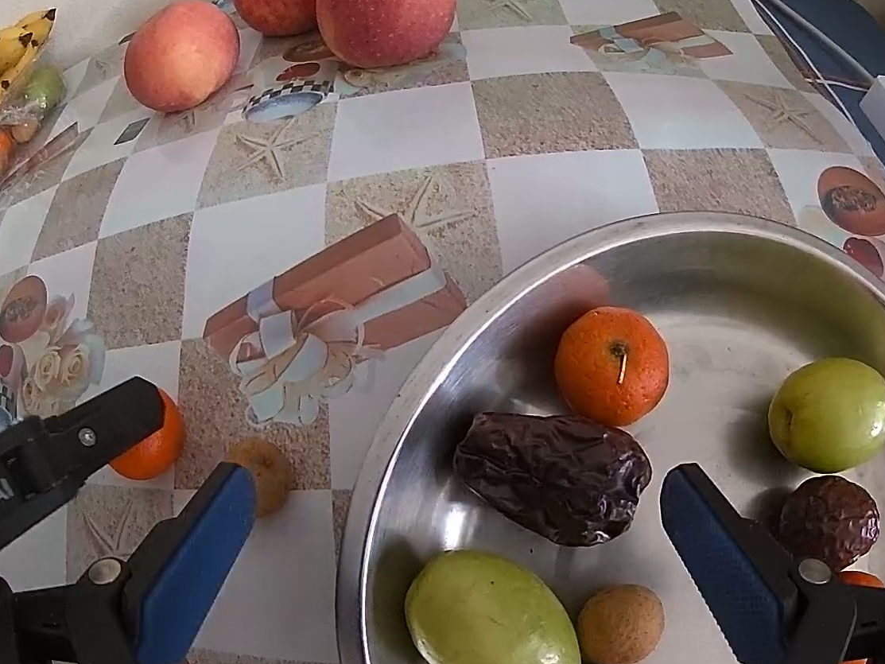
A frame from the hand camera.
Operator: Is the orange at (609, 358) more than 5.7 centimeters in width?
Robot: No
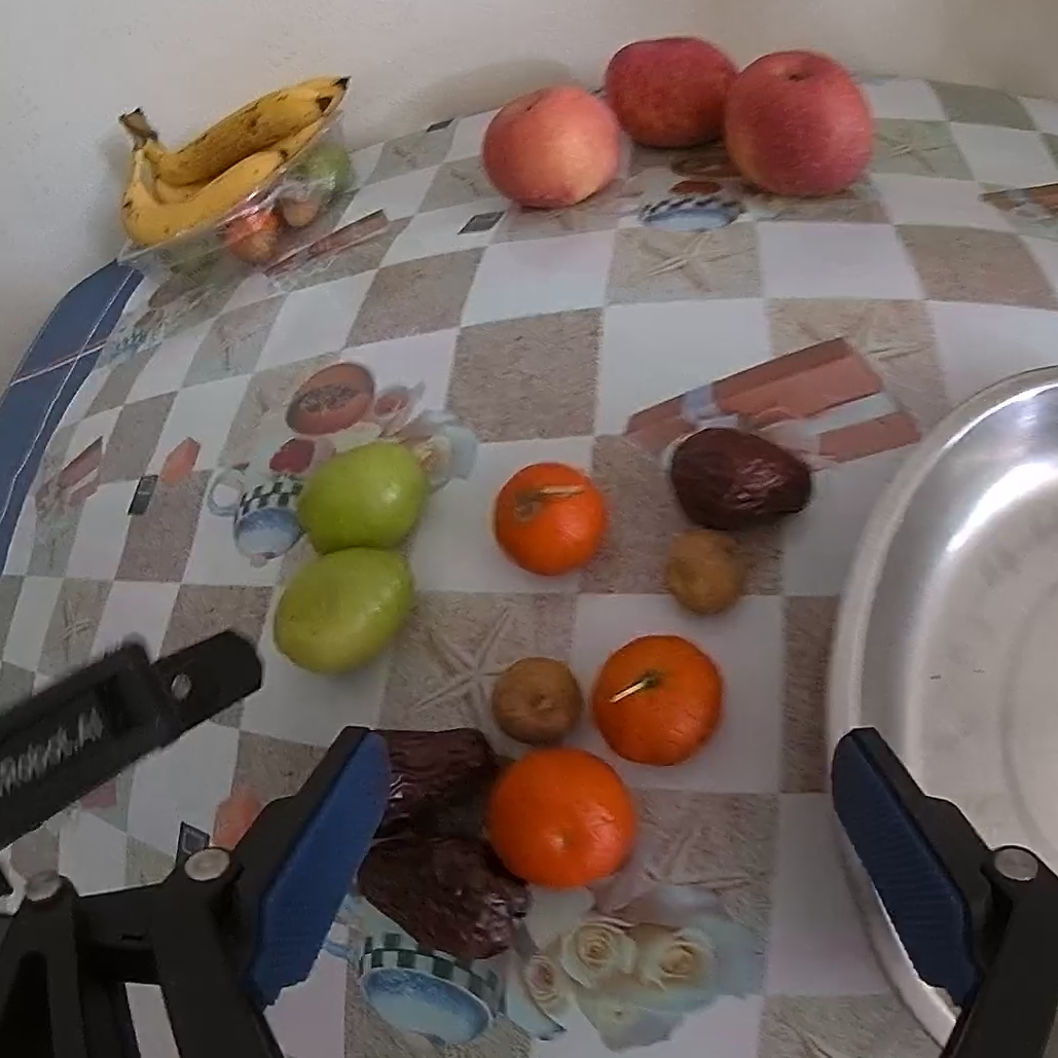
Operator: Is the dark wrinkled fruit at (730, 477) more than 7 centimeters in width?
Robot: No
